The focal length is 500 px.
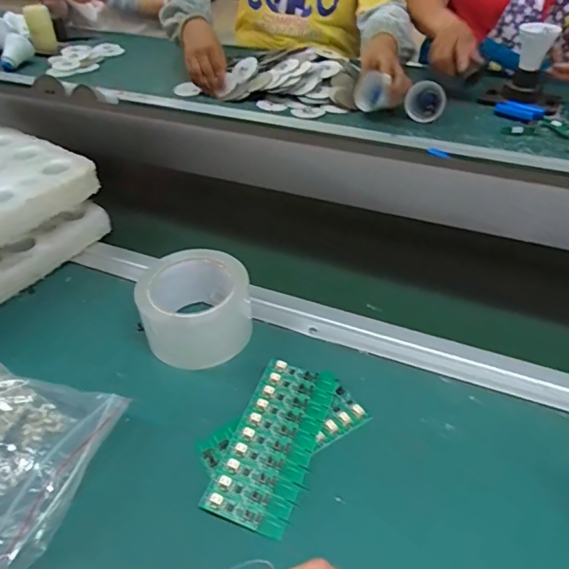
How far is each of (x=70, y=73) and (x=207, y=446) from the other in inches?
43.14

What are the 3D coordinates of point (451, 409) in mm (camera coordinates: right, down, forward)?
(144, 108, 429)

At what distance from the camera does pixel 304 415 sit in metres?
0.409

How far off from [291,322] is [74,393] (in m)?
0.212

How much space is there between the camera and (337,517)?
36.4 centimetres

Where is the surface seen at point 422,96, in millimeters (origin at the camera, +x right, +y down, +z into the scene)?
(258, -351, 927)

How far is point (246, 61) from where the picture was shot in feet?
3.424

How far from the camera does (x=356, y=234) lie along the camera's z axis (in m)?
0.792

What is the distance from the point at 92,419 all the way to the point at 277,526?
0.536ft

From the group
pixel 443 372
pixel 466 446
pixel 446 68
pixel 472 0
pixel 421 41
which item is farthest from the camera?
pixel 421 41

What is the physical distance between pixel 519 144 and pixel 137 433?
2.426ft

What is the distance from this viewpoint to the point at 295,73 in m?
0.992

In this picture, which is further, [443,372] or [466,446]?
[443,372]

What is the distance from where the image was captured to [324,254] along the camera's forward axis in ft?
2.663

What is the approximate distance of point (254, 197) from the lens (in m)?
0.773

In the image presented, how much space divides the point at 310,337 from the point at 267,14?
3.277 feet

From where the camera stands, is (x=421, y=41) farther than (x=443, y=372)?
Yes

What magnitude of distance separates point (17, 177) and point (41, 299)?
0.147 meters

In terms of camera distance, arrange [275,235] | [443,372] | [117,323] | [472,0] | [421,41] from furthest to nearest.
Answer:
[421,41]
[472,0]
[275,235]
[117,323]
[443,372]

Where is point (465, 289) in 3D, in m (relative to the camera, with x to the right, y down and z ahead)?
(0.287, 0.008, 0.786)

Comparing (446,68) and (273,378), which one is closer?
(273,378)

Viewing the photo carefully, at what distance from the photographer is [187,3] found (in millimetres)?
1019

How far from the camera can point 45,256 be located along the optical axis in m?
0.574
